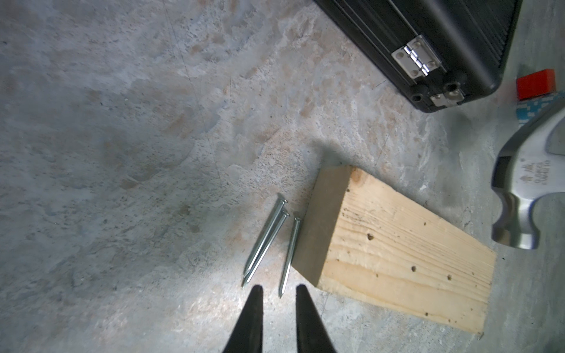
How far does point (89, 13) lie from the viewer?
113 millimetres

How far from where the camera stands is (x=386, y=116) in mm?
200

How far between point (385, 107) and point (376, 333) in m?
0.209

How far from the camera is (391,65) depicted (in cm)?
18.2

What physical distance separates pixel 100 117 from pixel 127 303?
0.339 ft

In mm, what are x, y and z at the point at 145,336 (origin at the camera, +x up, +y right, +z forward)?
(-89, -81, 120)

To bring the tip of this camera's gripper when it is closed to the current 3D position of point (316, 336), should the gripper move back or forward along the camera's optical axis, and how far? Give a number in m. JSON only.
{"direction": "back", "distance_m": 0.030}

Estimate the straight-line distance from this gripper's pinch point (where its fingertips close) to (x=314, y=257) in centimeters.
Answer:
4.5

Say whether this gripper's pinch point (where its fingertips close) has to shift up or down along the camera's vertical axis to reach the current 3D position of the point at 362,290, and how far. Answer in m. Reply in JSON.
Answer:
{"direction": "down", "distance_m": 0.020}

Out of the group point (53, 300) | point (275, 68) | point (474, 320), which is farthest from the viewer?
point (474, 320)

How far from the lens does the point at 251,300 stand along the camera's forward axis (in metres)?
0.082

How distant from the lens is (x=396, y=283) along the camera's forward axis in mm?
147

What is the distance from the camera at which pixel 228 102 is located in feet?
0.463

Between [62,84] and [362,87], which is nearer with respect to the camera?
[62,84]

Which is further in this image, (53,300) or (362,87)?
(362,87)

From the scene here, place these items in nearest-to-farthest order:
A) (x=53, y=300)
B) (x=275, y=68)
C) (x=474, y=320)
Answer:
1. (x=53, y=300)
2. (x=275, y=68)
3. (x=474, y=320)

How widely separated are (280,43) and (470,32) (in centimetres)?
14.6

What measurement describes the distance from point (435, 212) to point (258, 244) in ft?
0.703

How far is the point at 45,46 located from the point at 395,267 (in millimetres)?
251

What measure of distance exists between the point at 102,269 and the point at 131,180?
0.050 metres

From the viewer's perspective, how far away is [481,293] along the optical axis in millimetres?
193

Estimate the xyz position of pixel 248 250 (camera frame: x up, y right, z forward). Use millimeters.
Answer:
(-48, -23, 145)

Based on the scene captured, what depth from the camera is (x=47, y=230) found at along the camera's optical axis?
0.343 ft

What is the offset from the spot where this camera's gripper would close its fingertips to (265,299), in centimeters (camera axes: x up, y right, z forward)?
(-3.4, -1.0, 5.4)

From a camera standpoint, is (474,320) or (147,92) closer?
(147,92)

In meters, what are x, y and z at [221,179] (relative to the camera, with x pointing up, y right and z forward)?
(0.000, -0.041, 0.139)

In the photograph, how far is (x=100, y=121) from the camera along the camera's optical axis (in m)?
0.114
